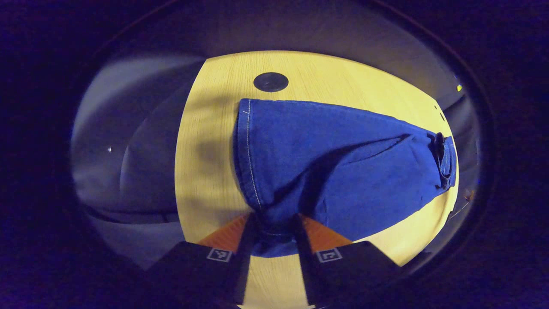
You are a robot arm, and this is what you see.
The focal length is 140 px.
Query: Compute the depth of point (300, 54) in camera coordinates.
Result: The depth is 22.0 centimetres.
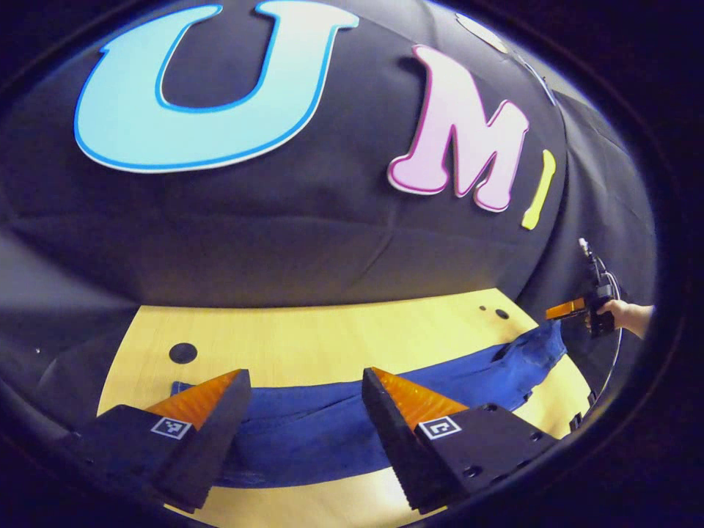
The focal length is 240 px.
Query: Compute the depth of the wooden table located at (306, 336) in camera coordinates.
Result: The depth is 42.7 centimetres.
